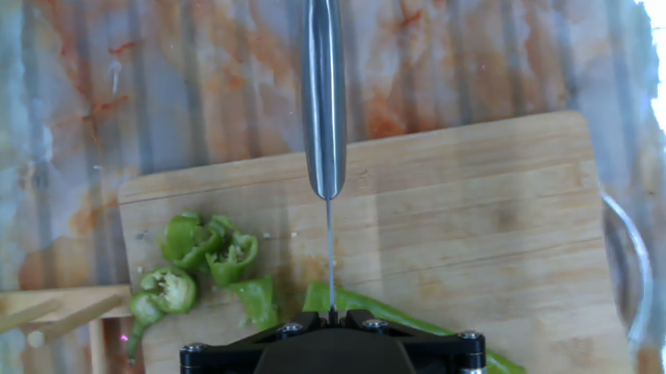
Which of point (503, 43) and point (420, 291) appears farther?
point (503, 43)

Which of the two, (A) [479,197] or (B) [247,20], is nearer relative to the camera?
(A) [479,197]

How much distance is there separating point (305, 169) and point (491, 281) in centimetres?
15.3

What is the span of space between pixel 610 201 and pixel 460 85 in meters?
0.139

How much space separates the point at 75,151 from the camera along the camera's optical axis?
354 millimetres

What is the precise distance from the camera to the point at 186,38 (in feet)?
1.173

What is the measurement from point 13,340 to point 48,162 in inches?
5.27

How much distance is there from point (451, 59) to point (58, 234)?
321 mm

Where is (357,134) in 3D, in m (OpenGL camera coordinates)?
(0.015, 0.045, -0.354)

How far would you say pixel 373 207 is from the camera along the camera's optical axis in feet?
1.097

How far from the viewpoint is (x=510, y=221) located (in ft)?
1.095

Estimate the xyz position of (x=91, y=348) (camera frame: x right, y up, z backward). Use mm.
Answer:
(-177, -111, -339)

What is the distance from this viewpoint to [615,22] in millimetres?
357

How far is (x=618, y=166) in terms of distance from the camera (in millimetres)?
352

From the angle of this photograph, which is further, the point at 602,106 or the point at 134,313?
the point at 602,106

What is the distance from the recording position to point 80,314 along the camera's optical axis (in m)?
0.289

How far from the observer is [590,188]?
335 millimetres

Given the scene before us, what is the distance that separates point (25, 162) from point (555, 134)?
391 mm

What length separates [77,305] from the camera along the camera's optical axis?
333 mm

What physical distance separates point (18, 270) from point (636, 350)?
0.460 m

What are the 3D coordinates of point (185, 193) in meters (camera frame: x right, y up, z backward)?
(-0.108, 0.000, -0.335)
